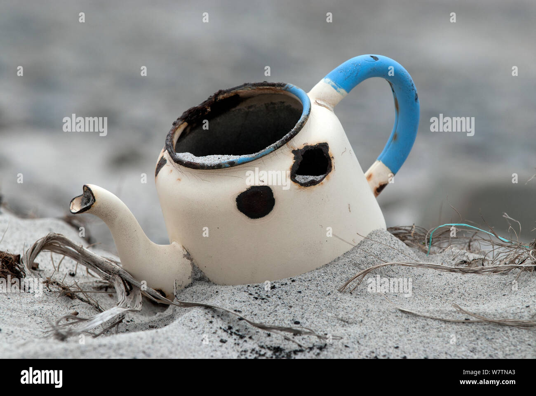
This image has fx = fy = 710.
Q: Grasp planning: width of the blue teapot handle (mm)? Leave out the unit.
A: 61
Q: Distance from camera: which is greater, the blue teapot handle or the teapot rim?
A: blue teapot handle
Q: How long do you think the teapot rim is (mm)? Leave out the unit.
A: 98
Q: Tell me how long the teapot opening is, end to end. Use mm. Leave out the unit.
A: 104
Q: I want to know how far the teapot opening is from the camera. Use mm. Leave out the unit.
A: 504
